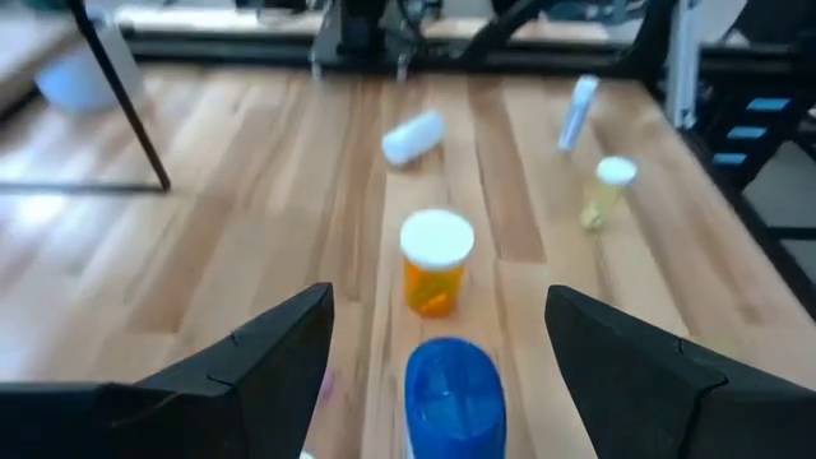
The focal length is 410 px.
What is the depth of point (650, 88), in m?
0.53
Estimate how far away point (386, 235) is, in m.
0.35
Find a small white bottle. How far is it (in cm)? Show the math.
Position in the image: (417, 135)
Opposite edges: (384, 155), (443, 123)
Span in pixels = √((443 - 384)² + (155 - 123)²) = 67 px
Real span ≈ 6.9 cm
Distance = focal length · real span / span in pixels = 410 · 6.9 / 67 = 42.2 cm
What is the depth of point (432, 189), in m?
0.39
